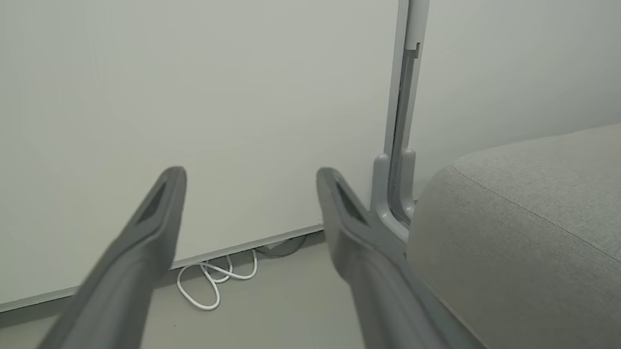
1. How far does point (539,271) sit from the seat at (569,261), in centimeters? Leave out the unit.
3.7
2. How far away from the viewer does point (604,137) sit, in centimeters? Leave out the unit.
64.6
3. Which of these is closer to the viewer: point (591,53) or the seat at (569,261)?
seat at (569,261)
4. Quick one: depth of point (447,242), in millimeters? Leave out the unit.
598
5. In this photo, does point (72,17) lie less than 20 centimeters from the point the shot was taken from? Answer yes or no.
no
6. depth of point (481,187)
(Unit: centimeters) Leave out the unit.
55.8
